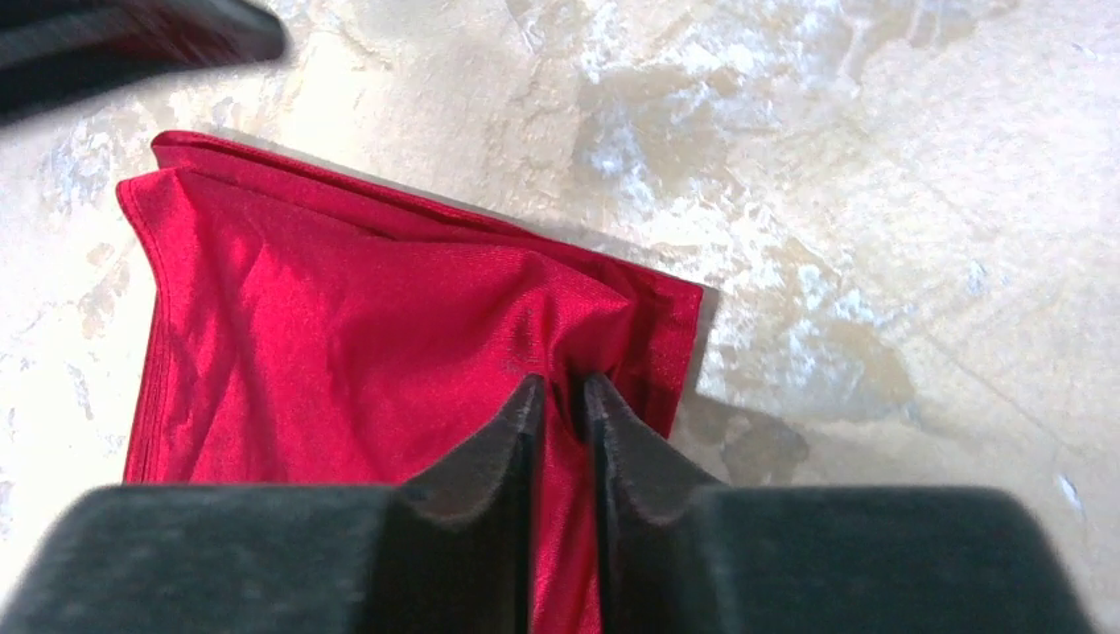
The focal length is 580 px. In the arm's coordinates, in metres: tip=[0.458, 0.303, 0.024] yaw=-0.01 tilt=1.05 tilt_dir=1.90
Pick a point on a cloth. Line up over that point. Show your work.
Cloth: pixel (367, 307)
Where the gripper would land: (569, 384)
Offset right in the picture ≈ -0.076 m
Offset up in the picture ≈ 0.024 m
Picture right, in the arm's axes = (cos(yaw), sin(yaw)) = (cos(-0.01), sin(-0.01)) = (1.000, -0.010)
Picture up, in the arm's axes = (-sin(yaw), cos(yaw)) = (0.010, 1.000)
Move = offset right × picture right + offset up × picture up = -0.076 × (1.000, -0.010) + 0.024 × (0.010, 1.000) = (-0.076, 0.025) m
Target = tip + move = (0.458, 0.303) + (-0.076, 0.025) = (0.382, 0.328) m
Distance to move = √((-0.076)² + 0.025²) = 0.080 m
Lined up to begin with (within 0.02 m)? 0.080 ≥ 0.02, so no
